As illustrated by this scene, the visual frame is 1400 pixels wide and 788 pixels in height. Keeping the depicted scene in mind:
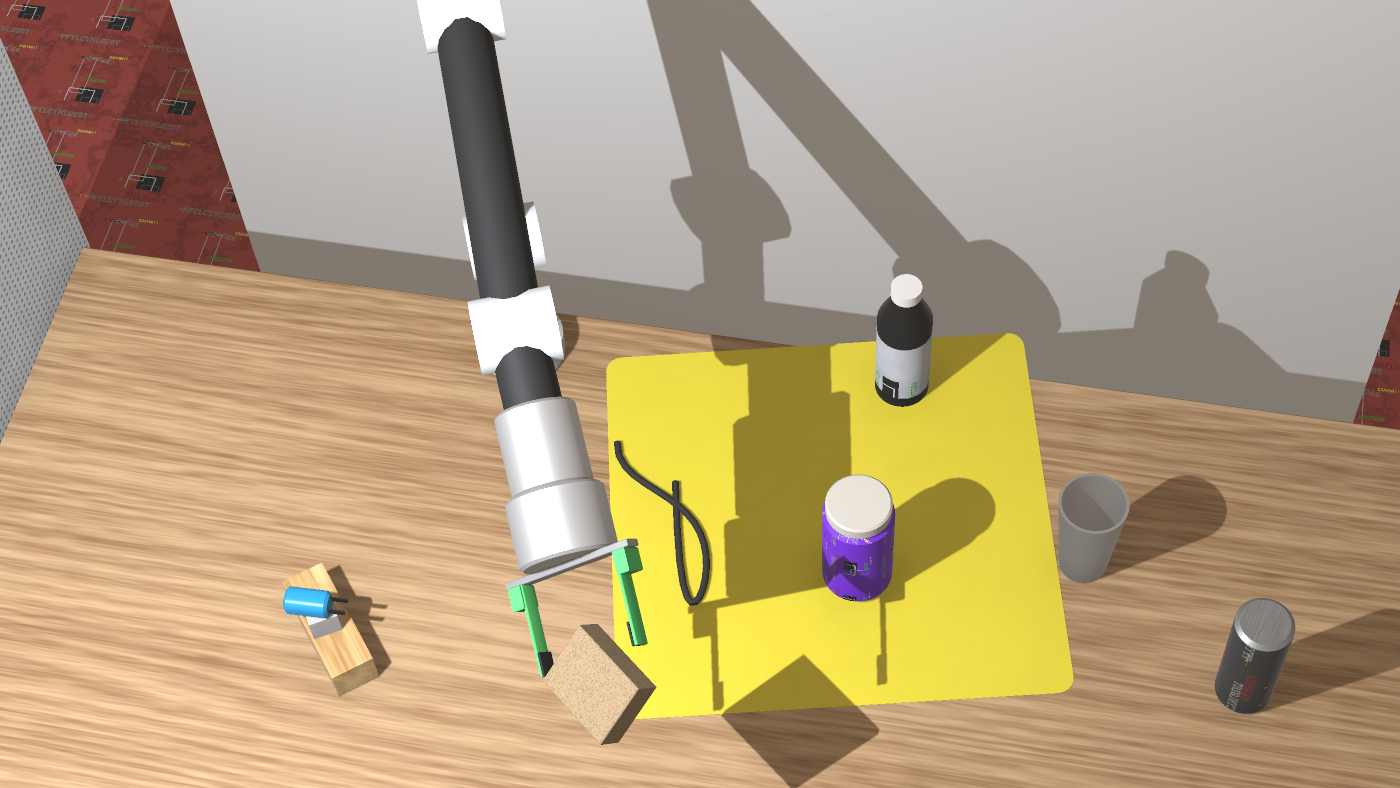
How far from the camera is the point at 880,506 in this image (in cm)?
215.6

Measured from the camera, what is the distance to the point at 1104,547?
2.188 m

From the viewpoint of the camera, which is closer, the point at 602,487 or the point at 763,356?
the point at 602,487

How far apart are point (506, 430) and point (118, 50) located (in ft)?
6.570

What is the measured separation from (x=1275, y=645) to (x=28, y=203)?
1291 millimetres

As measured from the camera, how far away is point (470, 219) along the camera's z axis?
2015 mm

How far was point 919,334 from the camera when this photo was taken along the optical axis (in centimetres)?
227.6

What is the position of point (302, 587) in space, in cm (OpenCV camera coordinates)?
(-37.8, 18.4, 224.6)

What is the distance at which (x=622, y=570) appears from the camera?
6.268ft

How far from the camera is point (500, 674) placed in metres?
2.229

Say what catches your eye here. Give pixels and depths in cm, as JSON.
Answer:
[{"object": "plug", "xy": [310, 602], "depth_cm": 217.9}, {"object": "can", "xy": [1254, 655], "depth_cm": 207.6}]

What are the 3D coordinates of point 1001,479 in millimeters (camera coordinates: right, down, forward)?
(297, 84, 2323)

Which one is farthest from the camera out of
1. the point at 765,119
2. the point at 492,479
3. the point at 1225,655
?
the point at 765,119

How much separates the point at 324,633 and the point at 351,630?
25mm

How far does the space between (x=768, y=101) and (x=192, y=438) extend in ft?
2.466

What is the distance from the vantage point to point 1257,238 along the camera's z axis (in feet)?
8.843

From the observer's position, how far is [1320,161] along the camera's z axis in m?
2.565

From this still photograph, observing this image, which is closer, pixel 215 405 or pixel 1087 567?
pixel 1087 567
